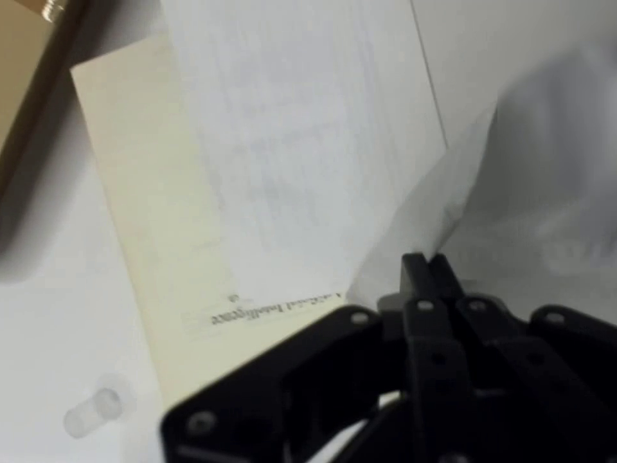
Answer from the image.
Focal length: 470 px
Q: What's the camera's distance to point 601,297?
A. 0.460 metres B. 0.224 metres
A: B.
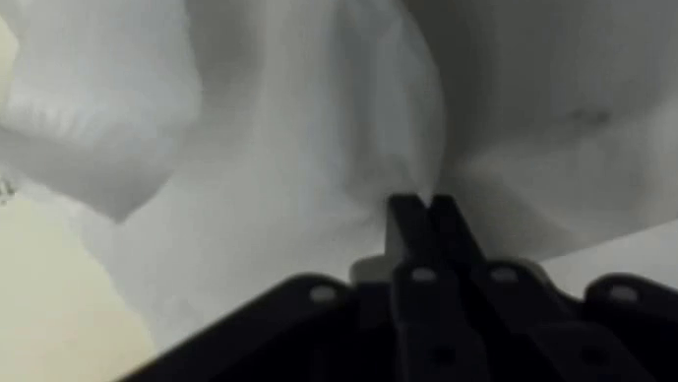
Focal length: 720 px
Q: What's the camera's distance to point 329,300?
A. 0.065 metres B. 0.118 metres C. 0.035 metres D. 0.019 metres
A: B.
